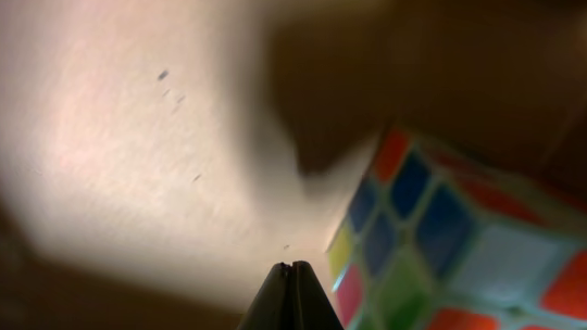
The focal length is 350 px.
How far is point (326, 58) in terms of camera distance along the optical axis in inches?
4.12

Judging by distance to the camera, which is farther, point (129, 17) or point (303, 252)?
point (303, 252)

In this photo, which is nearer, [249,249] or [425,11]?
[425,11]

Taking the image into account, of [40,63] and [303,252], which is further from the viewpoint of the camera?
[303,252]

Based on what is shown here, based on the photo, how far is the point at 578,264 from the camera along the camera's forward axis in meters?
0.065

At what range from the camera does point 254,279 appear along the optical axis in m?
0.136

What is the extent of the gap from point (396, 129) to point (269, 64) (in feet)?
0.147

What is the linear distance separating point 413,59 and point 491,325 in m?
0.073

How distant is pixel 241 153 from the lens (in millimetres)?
115

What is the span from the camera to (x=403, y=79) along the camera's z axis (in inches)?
4.27

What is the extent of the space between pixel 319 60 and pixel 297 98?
13 mm

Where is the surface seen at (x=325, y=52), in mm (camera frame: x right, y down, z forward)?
(9, -33, 104)

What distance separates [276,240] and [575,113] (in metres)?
0.110

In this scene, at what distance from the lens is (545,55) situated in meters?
0.108

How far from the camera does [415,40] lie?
10.4 cm

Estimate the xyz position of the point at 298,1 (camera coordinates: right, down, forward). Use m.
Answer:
(0.001, -0.046, 0.098)

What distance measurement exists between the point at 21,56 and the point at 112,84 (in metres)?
0.026

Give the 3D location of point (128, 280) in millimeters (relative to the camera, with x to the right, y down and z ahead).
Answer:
(-63, 44, 133)

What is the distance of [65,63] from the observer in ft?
0.334

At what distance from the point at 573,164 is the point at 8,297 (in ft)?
0.683

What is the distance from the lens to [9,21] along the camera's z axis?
0.097m
